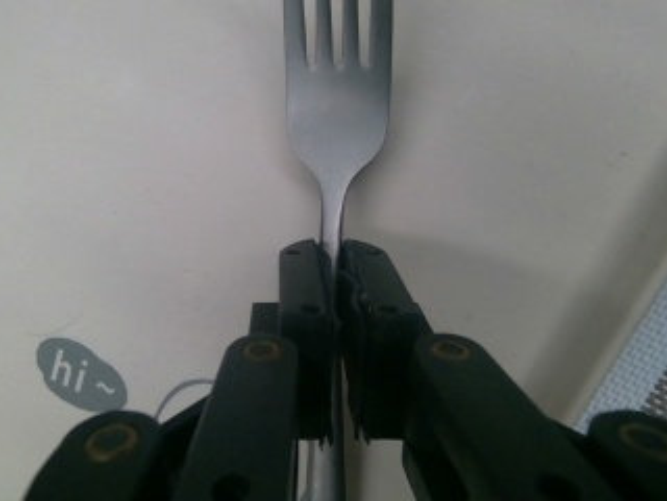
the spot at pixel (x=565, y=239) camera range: 11 cm
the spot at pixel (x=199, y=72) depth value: 12 cm
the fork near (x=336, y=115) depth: 9 cm
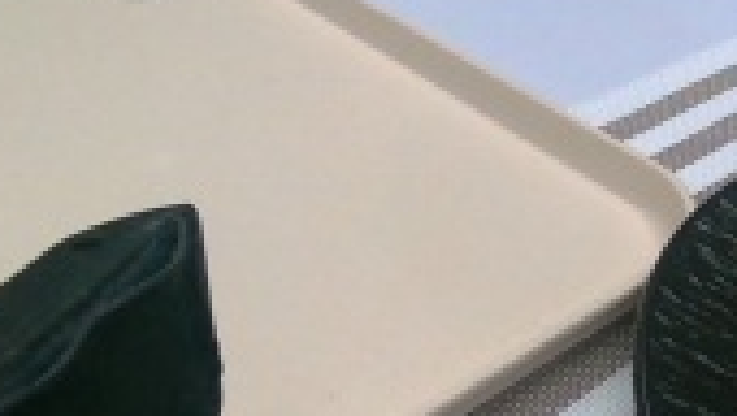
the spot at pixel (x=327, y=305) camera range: 24 cm
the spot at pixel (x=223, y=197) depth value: 28 cm
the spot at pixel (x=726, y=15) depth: 37 cm
